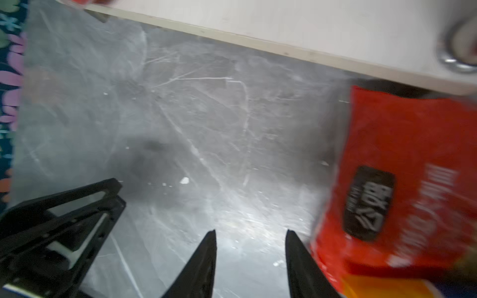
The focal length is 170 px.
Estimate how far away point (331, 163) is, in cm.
17.2
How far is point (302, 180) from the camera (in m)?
0.18
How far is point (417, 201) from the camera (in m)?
0.11
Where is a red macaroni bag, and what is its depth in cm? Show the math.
Location: (398, 227)
Edge pixels: (389, 276), (413, 98)
Size in the image = √((413 - 389)² + (276 - 98)²) = 180 px
Physical size ≈ 12.0 cm
Distance = focal length · physical size / size in the image = 170 · 12.0 / 180 = 11.3 cm
